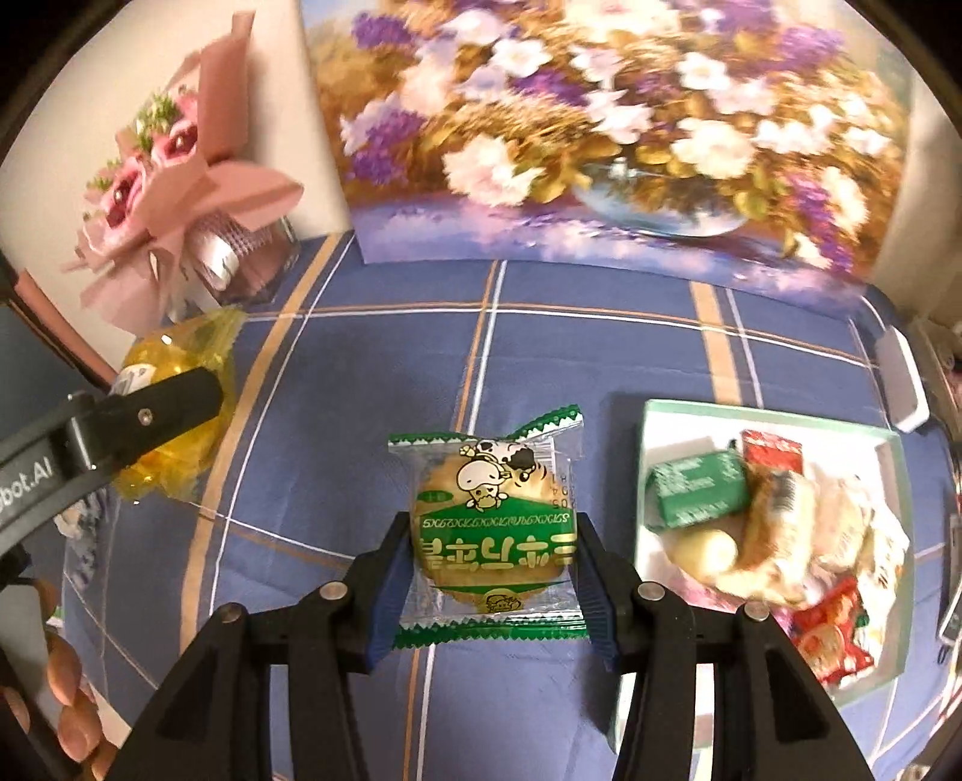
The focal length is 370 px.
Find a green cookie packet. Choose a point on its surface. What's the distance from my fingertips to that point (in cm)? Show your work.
Where the fingertips would meet: pixel (490, 524), depth ≈ 12.9 cm
Green cookie packet: pixel (492, 505), depth ≈ 10.1 cm
Forward = object depth − fingertip depth = 10.1 − 12.9 = -2.8 cm
Right of the fingertips ≈ 0.1 cm
Down from the fingertips ≈ -1.3 cm
Total distance = √(forward² + right² + down²) = √((-2.8)² + 0.1² + (-1.3)²) = 3.1 cm
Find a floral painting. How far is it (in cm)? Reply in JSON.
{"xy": [556, 118], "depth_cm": 22.1}
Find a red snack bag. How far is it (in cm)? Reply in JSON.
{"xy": [763, 449], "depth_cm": 22.6}
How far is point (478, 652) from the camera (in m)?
0.200
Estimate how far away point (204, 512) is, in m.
0.262
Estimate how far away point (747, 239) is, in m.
0.257
